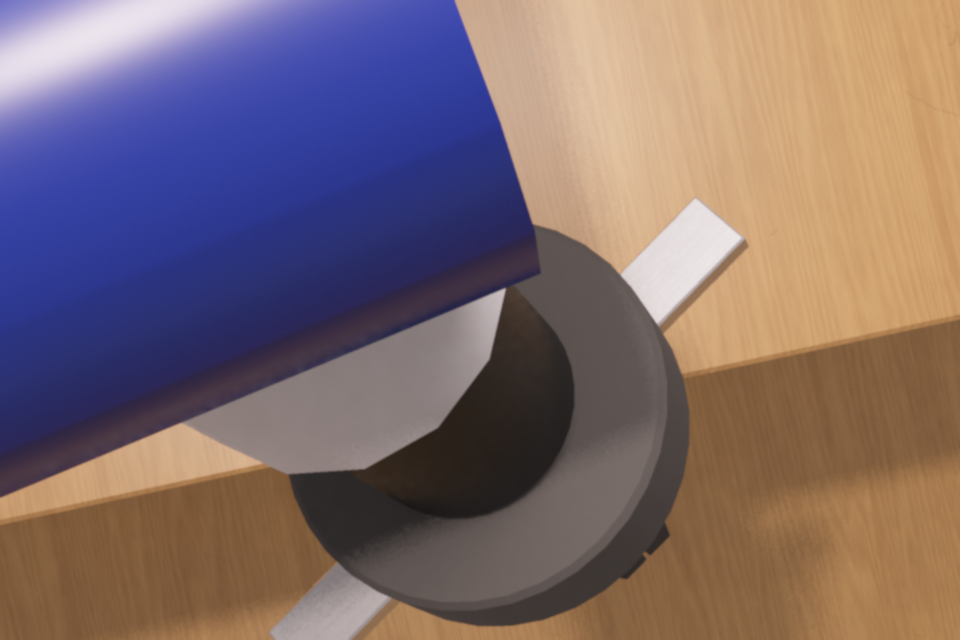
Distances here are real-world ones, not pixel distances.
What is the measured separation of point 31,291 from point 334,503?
0.16 metres

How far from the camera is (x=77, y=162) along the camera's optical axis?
0.538 feet

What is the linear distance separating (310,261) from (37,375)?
1.24 inches

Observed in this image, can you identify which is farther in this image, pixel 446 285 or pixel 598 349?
pixel 598 349

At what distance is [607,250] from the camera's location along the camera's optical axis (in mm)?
640

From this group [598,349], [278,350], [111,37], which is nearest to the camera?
[111,37]

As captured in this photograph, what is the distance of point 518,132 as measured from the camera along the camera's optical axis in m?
0.64

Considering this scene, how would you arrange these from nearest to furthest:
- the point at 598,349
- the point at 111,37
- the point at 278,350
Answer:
the point at 111,37 < the point at 278,350 < the point at 598,349

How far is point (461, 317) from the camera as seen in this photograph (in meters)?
0.24

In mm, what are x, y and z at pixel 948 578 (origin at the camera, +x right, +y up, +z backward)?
(400, -221, -1397)

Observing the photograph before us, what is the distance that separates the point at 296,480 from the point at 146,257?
0.17 metres

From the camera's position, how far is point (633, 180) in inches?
25.23

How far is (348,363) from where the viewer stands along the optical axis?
0.22m

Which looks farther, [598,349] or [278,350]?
[598,349]

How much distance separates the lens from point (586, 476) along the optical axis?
0.31m

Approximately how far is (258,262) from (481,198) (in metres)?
0.03

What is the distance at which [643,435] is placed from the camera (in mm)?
311

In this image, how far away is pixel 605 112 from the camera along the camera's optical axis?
0.64 meters

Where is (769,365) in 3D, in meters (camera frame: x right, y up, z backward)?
(0.248, -0.039, -1.404)

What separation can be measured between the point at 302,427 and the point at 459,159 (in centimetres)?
7.0

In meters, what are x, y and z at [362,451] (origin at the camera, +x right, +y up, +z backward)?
(-0.018, -0.020, -0.246)

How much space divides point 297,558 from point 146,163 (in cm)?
125.1
